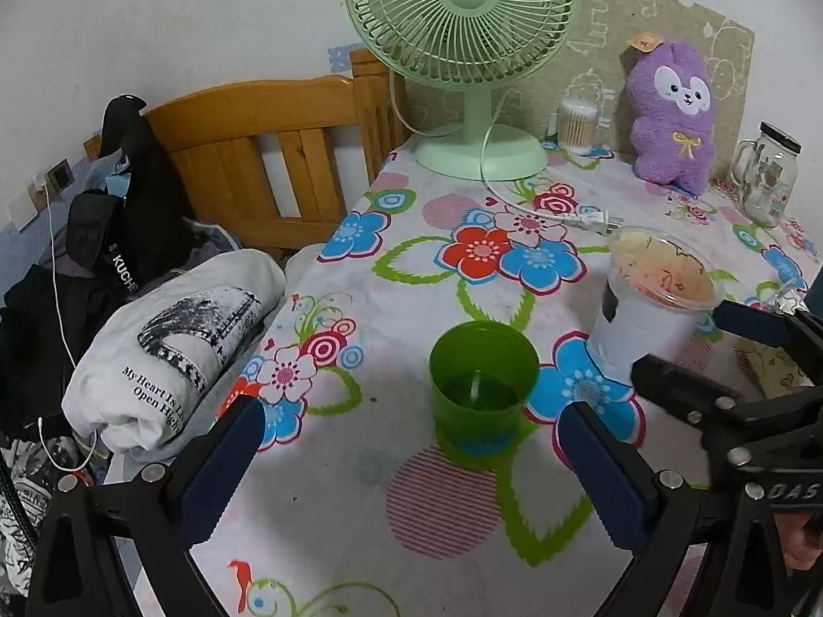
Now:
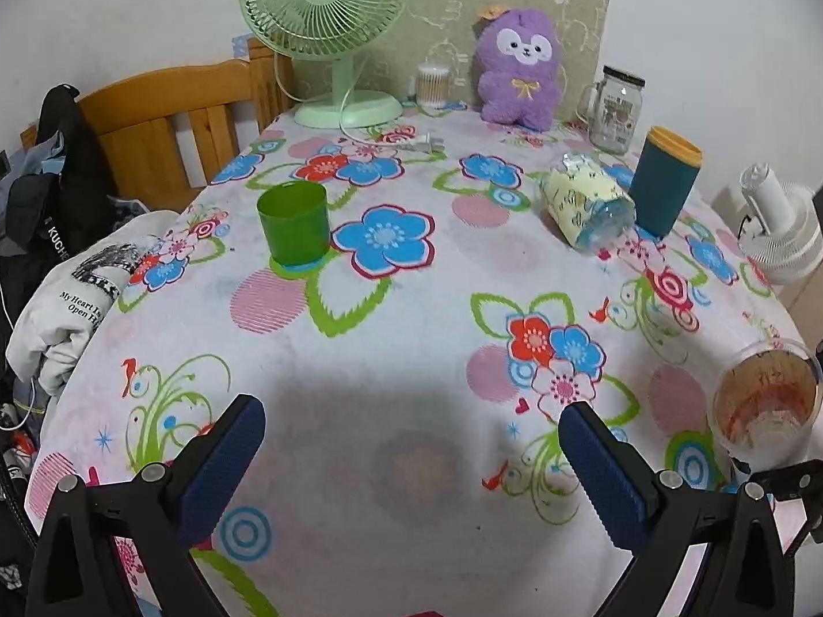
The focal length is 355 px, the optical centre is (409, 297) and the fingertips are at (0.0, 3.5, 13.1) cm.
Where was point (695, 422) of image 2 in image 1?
out of view
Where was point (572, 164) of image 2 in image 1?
[784, 302]
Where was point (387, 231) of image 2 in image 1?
[589, 384]
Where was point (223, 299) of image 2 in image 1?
[371, 491]
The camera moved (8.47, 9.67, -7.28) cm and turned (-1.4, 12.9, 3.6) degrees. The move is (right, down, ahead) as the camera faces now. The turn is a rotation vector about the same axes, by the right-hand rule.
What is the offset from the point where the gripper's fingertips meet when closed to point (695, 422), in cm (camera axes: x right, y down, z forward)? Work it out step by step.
In image 1: out of view, so can't triangulate
Estimated depth ≈ 16.6 cm
Right of the camera ≈ 19.0 cm
Down from the camera ≈ 8.3 cm
Offset = (right, down, depth) - fingertips = (19.0, 8.3, 16.6) - (0.0, 3.5, 13.1) = (19.0, 4.8, 3.5) cm
Would closing now pinch that exact spot? no
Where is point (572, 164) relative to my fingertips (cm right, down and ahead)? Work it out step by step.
In image 1: (784, 302)
Lens distortion: too large to triangulate
Estimated depth ≈ 26.3 cm
Right of the camera ≈ 13.8 cm
Down from the camera ≈ -11.3 cm
Offset = (right, down, depth) - fingertips = (13.8, -11.3, 26.3) - (0.0, 3.5, 13.1) = (13.8, -14.8, 13.2) cm
Would closing now pinch that exact spot? no
